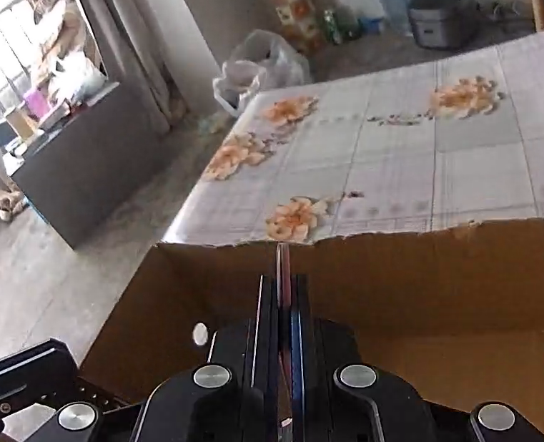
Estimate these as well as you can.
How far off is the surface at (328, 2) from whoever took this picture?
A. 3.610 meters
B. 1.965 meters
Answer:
B
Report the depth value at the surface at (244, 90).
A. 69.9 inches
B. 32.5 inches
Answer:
A
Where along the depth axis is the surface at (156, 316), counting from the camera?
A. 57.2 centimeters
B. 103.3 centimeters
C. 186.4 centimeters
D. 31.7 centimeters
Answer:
D
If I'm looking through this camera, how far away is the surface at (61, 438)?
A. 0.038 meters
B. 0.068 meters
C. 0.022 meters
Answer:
B
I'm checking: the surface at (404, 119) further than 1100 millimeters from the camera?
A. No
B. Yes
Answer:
A
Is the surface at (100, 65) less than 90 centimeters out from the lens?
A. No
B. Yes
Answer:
A
